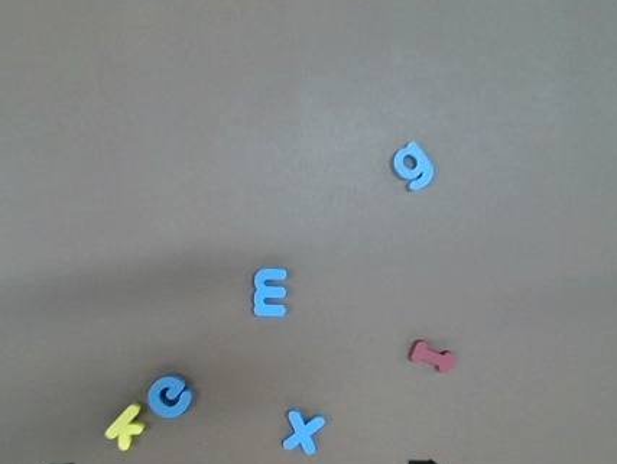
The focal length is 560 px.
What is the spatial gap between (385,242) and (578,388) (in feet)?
0.65

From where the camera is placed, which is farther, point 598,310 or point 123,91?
point 598,310

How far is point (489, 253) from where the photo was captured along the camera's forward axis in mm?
441

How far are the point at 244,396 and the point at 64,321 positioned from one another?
0.502 feet

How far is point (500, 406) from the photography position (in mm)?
448

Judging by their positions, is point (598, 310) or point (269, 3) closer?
point (269, 3)

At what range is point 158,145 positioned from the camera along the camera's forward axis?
42.1 centimetres

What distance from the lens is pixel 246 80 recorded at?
1.388 ft

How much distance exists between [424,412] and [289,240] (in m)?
0.17

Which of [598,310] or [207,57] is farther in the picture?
[598,310]

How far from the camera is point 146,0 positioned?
0.42m

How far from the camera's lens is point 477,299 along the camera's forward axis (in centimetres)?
44.3

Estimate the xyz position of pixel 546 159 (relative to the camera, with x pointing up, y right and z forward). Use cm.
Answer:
(5.5, 18.2, 44.1)

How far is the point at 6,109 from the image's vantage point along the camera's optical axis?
413 mm

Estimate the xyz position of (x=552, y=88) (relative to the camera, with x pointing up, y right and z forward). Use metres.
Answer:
(0.108, 0.184, 0.438)

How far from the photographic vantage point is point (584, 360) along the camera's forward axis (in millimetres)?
451

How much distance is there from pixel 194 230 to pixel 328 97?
14.3cm

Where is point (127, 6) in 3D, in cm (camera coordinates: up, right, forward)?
(16.6, -13.4, 41.5)

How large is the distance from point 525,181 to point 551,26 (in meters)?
0.12

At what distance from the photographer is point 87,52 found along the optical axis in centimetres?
41.5

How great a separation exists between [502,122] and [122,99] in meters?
0.29
